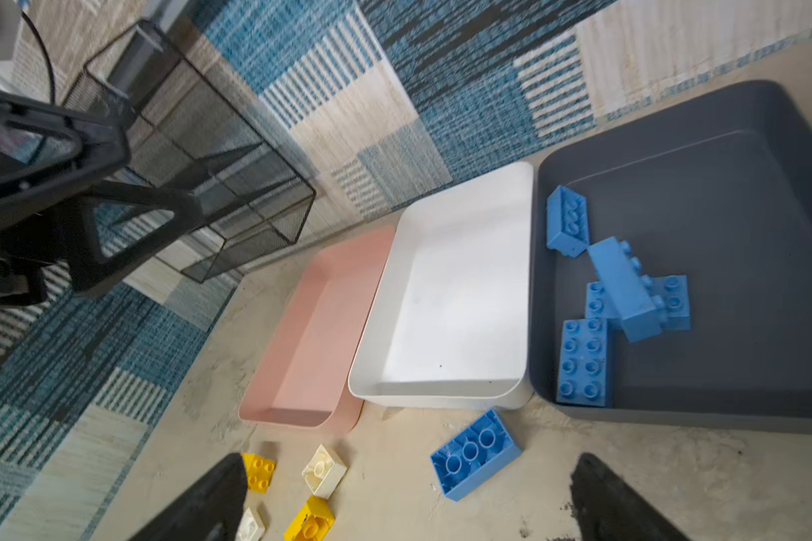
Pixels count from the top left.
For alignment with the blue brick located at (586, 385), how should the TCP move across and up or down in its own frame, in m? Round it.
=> Right 0.12 metres, down 0.07 metres.
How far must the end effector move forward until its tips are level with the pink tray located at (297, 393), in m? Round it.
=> 0.28 metres.
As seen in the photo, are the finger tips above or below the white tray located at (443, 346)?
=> Below.
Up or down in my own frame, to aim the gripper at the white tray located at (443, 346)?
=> Down.
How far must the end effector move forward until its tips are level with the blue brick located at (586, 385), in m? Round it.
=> 0.11 metres.
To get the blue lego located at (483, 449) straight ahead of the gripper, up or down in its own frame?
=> Down.
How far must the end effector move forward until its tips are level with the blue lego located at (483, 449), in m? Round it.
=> 0.11 metres.
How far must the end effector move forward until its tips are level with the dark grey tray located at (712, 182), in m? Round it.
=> 0.23 metres.
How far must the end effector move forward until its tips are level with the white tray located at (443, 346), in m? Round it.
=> 0.23 metres.
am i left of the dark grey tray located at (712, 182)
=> Yes.
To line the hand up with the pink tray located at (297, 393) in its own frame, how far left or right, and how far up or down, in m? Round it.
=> Left 0.15 metres, down 0.24 metres.
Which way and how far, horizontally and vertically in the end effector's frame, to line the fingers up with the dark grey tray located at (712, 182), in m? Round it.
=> Right 0.26 metres, up 0.03 metres.
